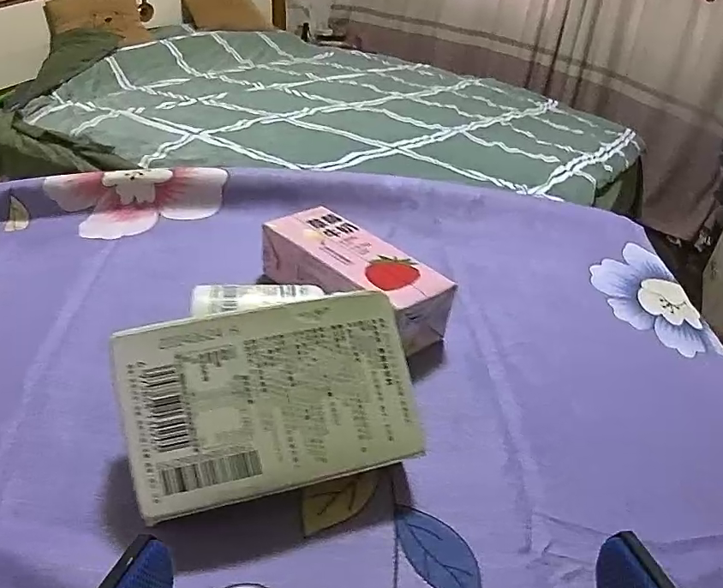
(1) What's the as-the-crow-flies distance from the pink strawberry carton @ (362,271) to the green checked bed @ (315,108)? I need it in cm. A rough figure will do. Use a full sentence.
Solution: The pink strawberry carton @ (362,271) and the green checked bed @ (315,108) sit about 126 centimetres from each other.
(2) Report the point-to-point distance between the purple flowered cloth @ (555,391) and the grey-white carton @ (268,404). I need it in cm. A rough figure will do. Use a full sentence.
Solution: The purple flowered cloth @ (555,391) and the grey-white carton @ (268,404) are 17 centimetres apart.
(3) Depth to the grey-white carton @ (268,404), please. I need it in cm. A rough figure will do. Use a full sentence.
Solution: The depth at the grey-white carton @ (268,404) is 19 centimetres.
